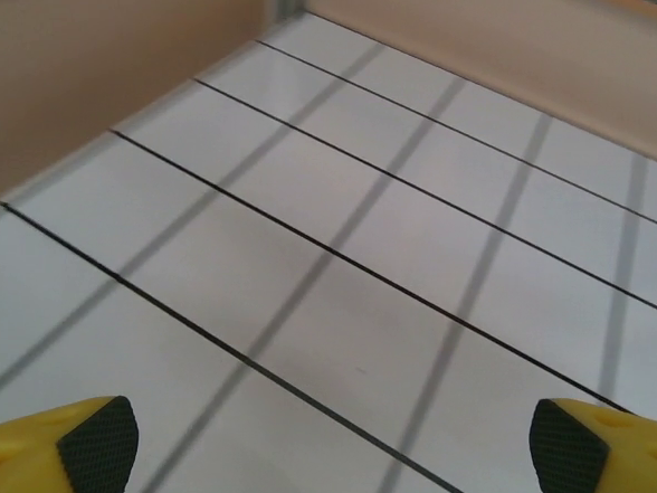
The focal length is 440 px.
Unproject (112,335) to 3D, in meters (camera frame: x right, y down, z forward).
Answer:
(-0.127, 0.052, 0.256)

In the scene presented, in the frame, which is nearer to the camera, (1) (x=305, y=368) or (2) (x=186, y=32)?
(1) (x=305, y=368)

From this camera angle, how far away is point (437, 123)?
435 millimetres

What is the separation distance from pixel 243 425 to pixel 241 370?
0.102ft

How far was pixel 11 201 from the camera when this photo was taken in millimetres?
305

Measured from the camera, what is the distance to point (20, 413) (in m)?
0.22

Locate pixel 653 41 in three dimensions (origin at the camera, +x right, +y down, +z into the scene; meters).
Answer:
(0.305, -0.192, 0.418)

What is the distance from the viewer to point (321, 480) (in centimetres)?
22.4

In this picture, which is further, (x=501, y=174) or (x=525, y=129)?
(x=525, y=129)

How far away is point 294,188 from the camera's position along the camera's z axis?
353mm

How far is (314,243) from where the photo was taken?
32.2cm

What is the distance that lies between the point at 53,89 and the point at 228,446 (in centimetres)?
29.8

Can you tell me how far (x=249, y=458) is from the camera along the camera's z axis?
22.5 cm

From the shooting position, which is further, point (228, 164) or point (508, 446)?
point (228, 164)

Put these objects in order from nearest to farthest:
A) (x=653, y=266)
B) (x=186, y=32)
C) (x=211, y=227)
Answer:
(x=211, y=227), (x=653, y=266), (x=186, y=32)

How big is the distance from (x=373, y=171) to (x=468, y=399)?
0.654 ft

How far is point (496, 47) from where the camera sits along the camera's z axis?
0.48 metres

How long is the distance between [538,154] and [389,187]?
0.17 m

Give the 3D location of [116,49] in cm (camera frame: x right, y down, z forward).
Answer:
(-17.9, -16.7, 37.5)

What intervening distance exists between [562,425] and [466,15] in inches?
19.75

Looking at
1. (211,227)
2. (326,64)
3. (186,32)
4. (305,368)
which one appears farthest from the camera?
(326,64)

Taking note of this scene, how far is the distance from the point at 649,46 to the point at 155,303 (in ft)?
1.61

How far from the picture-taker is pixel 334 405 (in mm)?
249
